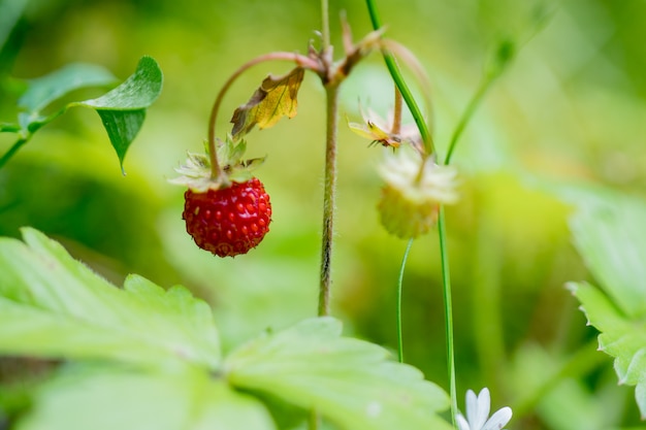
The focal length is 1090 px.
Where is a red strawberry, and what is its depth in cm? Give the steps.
Position in the image: (228, 218)
Edges: (186, 226), (270, 208)
Size in pixels = sqrt((270 - 186)**2 + (226 - 208)**2) = 86 px
Real size ~ 1.2 cm
Distance = focal length * real size / size in pixels = 1090 * 1.2 / 86 = 15.2 cm
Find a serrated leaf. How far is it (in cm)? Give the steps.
Position in the image: (268, 103)
Edges: (232, 134), (303, 73)
Size in pixels = sqrt((303 - 232)**2 + (134 - 73)**2) = 94 px
Real size ~ 1.3 cm
Distance = focal length * real size / size in pixels = 1090 * 1.3 / 94 = 15.1 cm
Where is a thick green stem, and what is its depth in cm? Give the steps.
Position in the image: (329, 197)
Edges: (323, 315), (333, 84)
Size in pixels = sqrt((333 - 323)**2 + (315 - 84)**2) = 231 px
Real size ~ 3.0 cm
Distance = focal length * real size / size in pixels = 1090 * 3.0 / 231 = 14.2 cm
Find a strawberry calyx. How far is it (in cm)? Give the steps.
Position in the image: (226, 169)
Edges: (169, 180), (263, 157)
Size in pixels = sqrt((263 - 169)**2 + (180 - 157)**2) = 97 px
Real size ~ 1.3 cm
Distance = focal length * real size / size in pixels = 1090 * 1.3 / 97 = 14.6 cm
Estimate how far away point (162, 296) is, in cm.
14.1
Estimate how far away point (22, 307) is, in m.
0.13
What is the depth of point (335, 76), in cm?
13.7
